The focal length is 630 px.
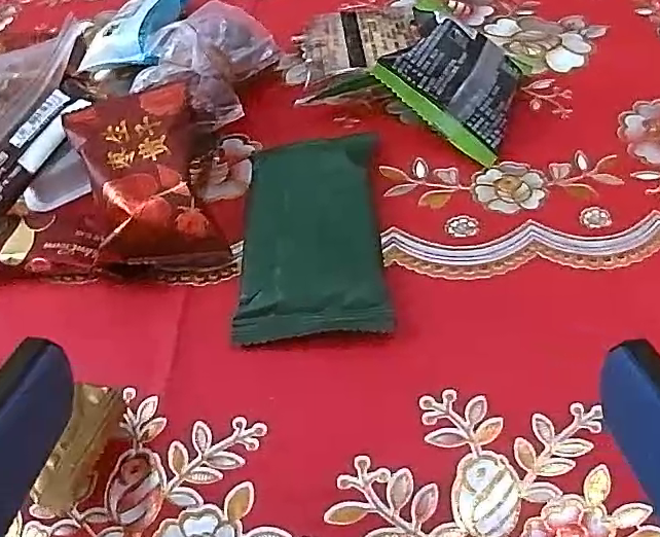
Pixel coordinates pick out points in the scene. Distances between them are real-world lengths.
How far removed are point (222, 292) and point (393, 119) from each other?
10.8 centimetres

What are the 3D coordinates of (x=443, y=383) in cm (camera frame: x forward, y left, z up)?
(19.4, -3.5, -3.6)

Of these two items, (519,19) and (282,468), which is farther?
(519,19)

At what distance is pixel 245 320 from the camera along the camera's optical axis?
21.0 cm

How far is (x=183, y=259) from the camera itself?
0.23 meters

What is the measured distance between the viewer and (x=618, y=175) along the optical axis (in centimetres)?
23.5

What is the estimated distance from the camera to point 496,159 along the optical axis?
0.25 m

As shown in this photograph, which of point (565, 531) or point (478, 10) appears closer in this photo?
point (565, 531)

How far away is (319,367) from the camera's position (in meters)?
0.20

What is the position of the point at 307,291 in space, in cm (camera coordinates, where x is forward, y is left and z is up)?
(21.0, 0.7, -0.8)

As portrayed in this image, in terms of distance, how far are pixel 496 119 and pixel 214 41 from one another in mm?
125

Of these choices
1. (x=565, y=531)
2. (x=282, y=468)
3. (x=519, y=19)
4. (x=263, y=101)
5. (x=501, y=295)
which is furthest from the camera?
(x=519, y=19)

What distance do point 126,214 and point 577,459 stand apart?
0.551 feet

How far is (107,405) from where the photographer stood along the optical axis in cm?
18.4

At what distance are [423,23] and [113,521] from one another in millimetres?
226

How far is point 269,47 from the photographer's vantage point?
0.28 metres

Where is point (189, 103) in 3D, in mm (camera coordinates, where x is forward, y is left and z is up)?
(245, 57, 65)

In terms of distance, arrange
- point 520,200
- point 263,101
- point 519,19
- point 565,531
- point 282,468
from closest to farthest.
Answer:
point 565,531
point 282,468
point 520,200
point 263,101
point 519,19

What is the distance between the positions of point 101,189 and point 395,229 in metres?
0.11

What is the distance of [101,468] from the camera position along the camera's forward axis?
7.28 inches

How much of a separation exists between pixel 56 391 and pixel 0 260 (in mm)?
145

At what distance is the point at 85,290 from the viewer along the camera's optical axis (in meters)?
0.23

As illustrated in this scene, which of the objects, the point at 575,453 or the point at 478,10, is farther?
the point at 478,10
